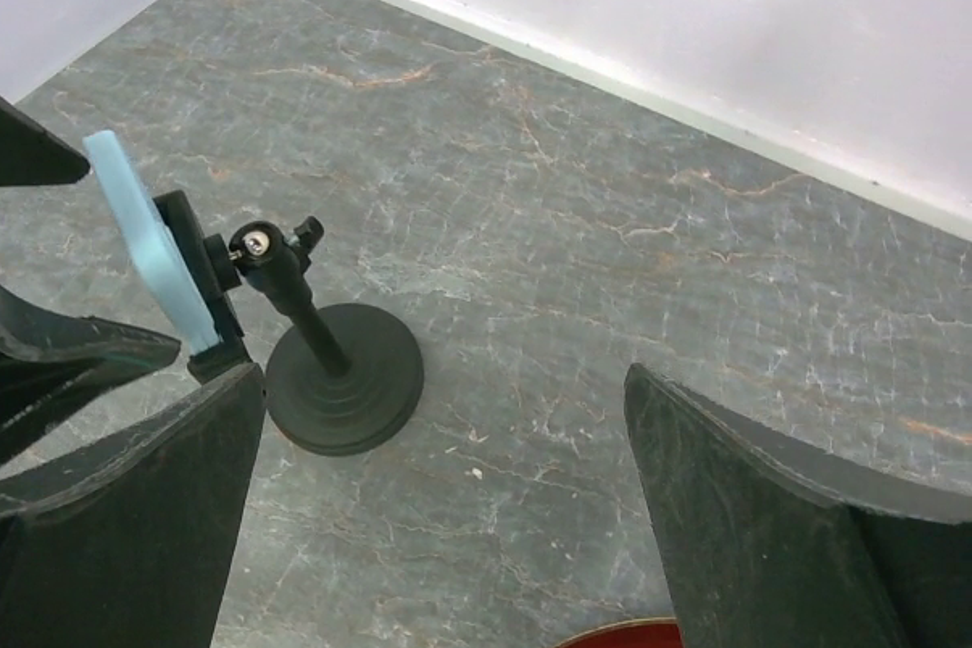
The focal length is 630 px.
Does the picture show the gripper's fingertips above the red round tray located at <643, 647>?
yes
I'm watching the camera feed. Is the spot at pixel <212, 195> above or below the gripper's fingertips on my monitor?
above
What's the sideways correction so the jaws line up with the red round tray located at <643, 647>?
10.7 cm right
